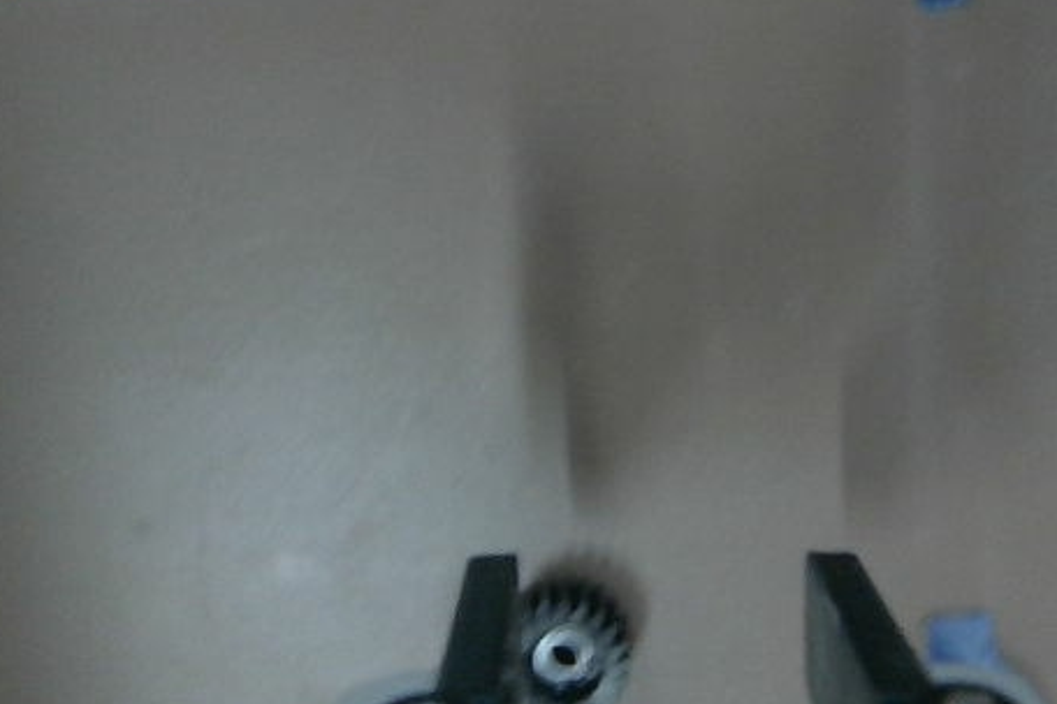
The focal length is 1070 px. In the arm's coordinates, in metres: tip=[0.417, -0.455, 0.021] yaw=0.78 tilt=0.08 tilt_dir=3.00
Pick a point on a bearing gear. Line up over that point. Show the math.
Bearing gear: at (573, 658)
Going straight down, the gripper lands at: (660, 565)
Error right in the picture ≈ -0.015 m
Error up in the picture ≈ -0.016 m
Picture right, in the arm's axes = (cos(yaw), sin(yaw)) = (cos(0.78), sin(0.78)) = (0.711, 0.703)
Picture up, in the arm's axes = (-sin(yaw), cos(yaw)) = (-0.703, 0.711)
Move = error right * picture right + error up * picture up = -0.015 * (0.711, 0.703) + (-0.016) * (-0.703, 0.711) = (0.001, -0.022) m
New position = tip + move = (0.417, -0.455) + (0.001, -0.022) = (0.418, -0.477) m
Length of the move = sqrt(0.001^2 + (-0.022)^2) = 0.022 m
Already lined up (within 0.02 m)? 0.022 >= 0.02, so no
